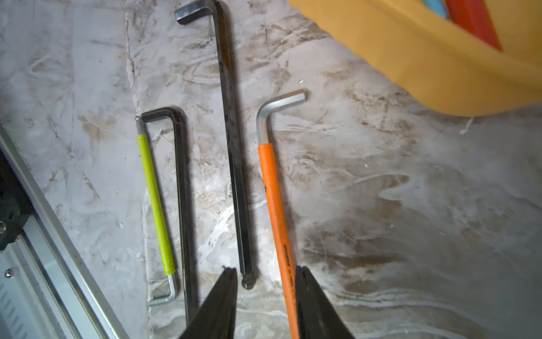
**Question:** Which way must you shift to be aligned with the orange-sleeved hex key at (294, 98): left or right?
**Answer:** right

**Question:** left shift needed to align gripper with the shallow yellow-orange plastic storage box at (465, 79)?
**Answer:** no

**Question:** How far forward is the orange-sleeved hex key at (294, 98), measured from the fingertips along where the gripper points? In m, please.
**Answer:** 0.087

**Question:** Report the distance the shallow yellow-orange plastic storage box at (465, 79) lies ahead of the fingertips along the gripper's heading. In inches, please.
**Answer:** 1.1

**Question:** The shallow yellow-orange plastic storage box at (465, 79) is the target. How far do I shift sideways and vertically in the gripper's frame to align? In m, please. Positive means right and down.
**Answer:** 0.085, -0.083

